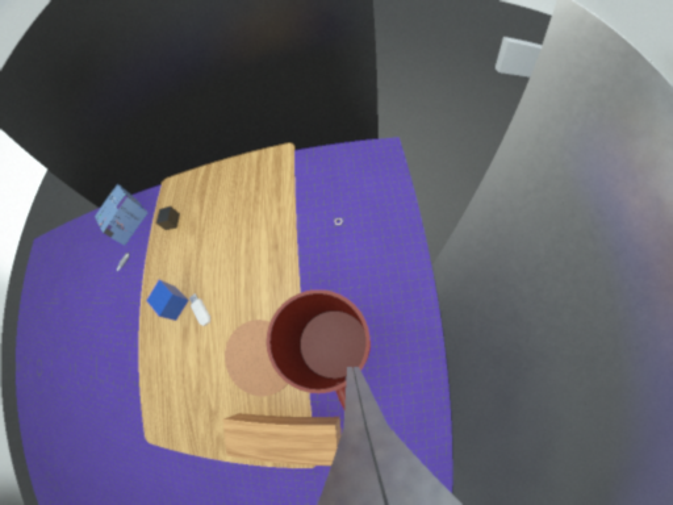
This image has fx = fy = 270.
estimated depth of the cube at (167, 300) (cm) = 30
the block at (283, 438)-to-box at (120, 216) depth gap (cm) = 13
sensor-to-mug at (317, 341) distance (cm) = 29
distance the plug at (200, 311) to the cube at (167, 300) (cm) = 5
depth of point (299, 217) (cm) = 35
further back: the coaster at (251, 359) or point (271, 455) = coaster at (251, 359)
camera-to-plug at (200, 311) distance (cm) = 31
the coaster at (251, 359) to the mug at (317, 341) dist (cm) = 8
